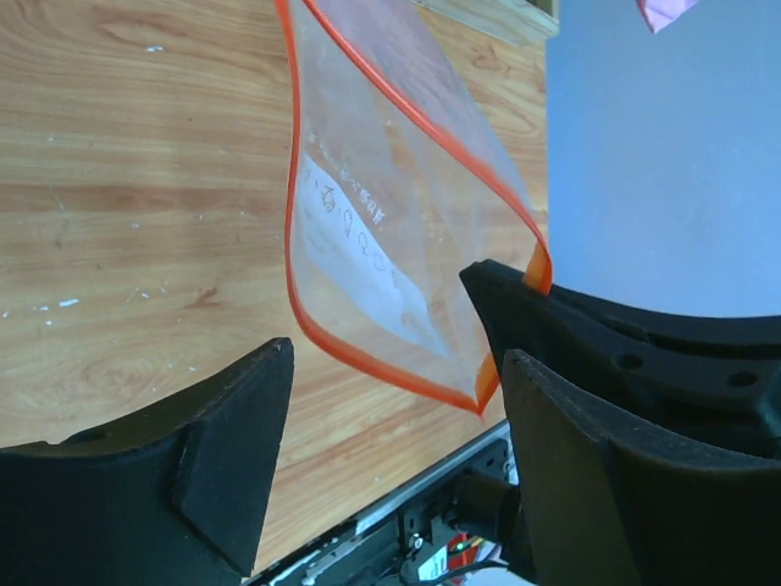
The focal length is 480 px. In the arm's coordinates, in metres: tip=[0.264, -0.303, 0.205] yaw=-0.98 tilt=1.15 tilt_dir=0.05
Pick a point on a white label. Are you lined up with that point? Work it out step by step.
White label: pixel (435, 568)
Going straight down, the gripper lands at: (148, 329)
Gap right in the picture ≈ 0.295 m
Gap up in the picture ≈ -0.256 m
Picture right, in the arm's axes = (cos(yaw), sin(yaw)) = (cos(-0.98), sin(-0.98)) = (0.557, -0.830)
Picture up, in the arm's axes = (-sin(yaw), cos(yaw)) = (0.830, 0.557)
Move = gap right · picture right + gap up · picture up = 0.295 · (0.557, -0.830) + (-0.256) · (0.830, 0.557) = (-0.048, -0.387) m
New position = tip + move = (0.264, -0.303) + (-0.048, -0.387) = (0.216, -0.690) m
Length of the move = √((-0.048)² + (-0.387)²) = 0.390 m
Lined up (within 0.02 m)? 0.390 ≥ 0.02, so no
